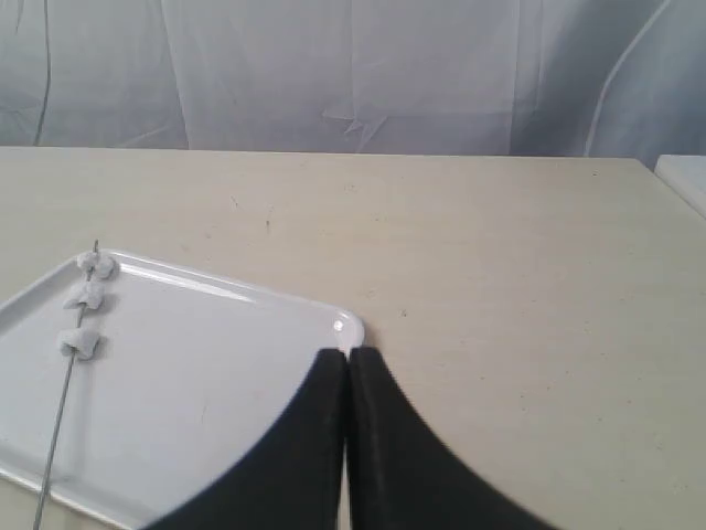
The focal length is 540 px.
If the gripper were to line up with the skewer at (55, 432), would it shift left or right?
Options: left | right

left

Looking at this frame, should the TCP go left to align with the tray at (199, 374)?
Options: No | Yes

Yes

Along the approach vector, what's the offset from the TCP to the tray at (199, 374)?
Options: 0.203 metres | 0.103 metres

0.203 metres

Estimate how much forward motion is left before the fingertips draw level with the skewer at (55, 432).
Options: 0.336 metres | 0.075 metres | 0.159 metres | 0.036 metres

0.159 metres

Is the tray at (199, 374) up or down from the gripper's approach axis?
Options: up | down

down

